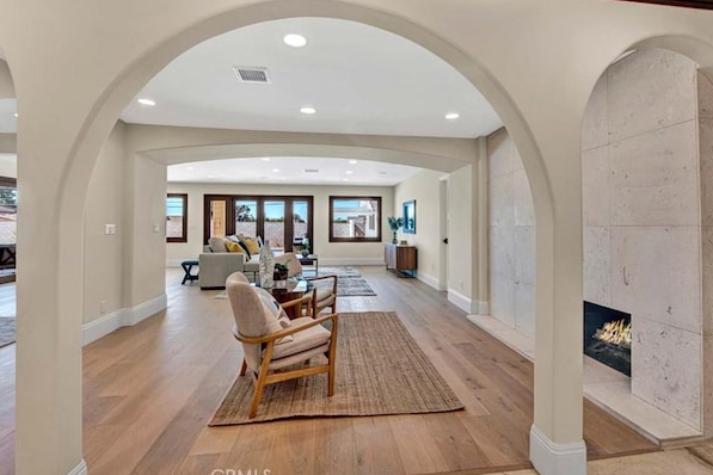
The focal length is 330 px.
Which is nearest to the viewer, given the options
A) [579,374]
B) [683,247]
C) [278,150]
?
[579,374]

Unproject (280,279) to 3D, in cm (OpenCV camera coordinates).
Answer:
(-86, 48, 378)

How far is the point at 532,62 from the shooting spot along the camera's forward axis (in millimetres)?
1620

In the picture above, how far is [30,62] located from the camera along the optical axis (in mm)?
1382

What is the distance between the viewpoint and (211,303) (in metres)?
5.39

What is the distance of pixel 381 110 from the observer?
3587mm

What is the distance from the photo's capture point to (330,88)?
9.98 ft

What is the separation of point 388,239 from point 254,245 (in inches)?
169

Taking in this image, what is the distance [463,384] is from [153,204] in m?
4.54

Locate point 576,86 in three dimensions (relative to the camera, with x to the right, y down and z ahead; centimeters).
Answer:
(110, -76, 165)

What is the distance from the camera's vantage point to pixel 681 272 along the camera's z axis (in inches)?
80.3

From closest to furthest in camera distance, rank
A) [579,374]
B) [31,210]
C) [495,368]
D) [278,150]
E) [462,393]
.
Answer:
1. [31,210]
2. [579,374]
3. [462,393]
4. [495,368]
5. [278,150]

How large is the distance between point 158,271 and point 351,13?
465cm

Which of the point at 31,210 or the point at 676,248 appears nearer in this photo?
the point at 31,210

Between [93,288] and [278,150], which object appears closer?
[93,288]

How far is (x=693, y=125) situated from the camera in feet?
6.49

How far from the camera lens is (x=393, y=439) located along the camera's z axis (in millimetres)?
2028

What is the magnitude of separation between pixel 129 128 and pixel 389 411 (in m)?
4.39

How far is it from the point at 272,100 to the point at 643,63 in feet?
9.92

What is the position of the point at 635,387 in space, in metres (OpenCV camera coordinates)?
(1.98, 1.06, 2.37)

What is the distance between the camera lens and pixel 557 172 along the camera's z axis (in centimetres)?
164

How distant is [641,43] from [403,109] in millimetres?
2107

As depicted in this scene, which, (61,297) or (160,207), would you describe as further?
(160,207)
